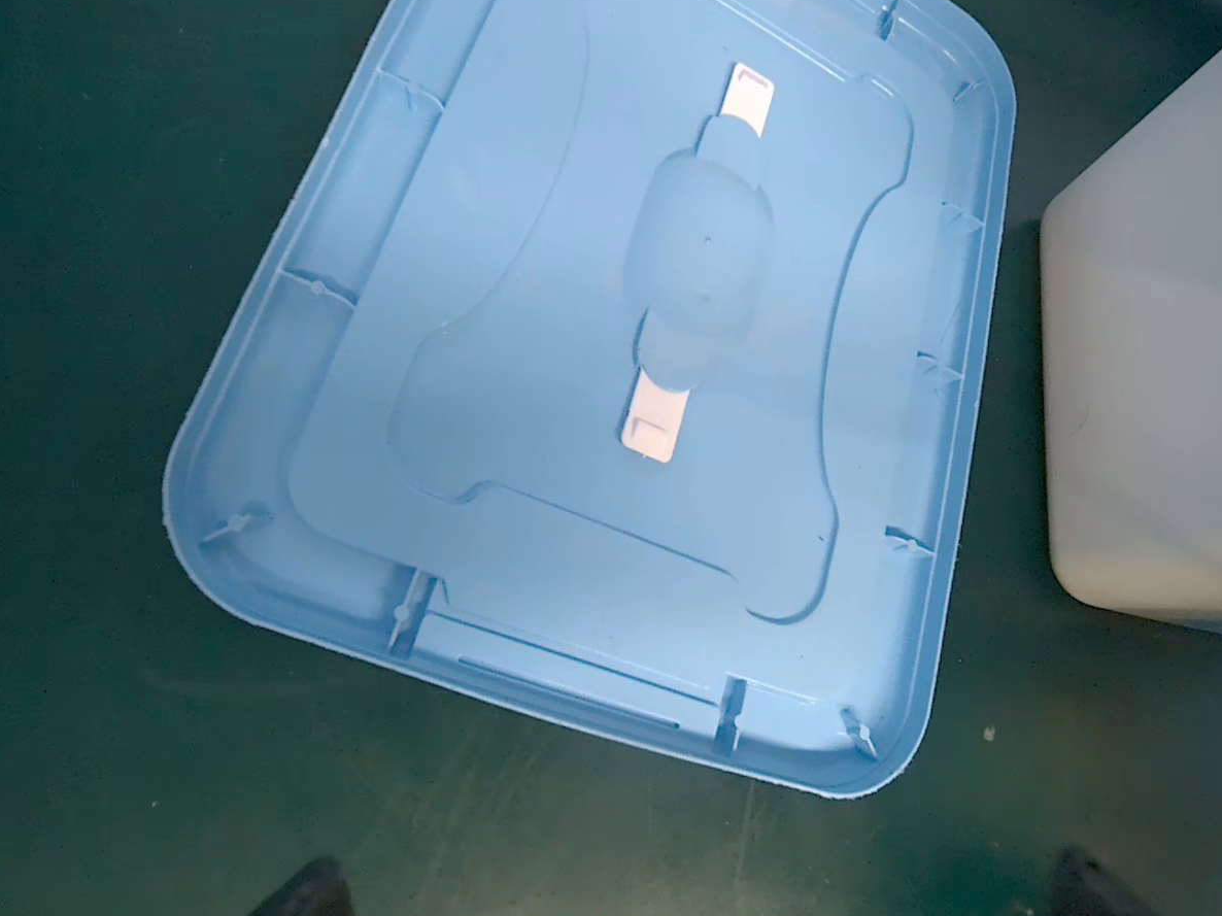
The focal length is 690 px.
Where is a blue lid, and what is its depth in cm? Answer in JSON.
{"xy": [606, 340], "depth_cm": 23.6}
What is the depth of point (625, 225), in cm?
24.7
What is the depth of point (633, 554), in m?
0.23
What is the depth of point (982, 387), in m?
0.30
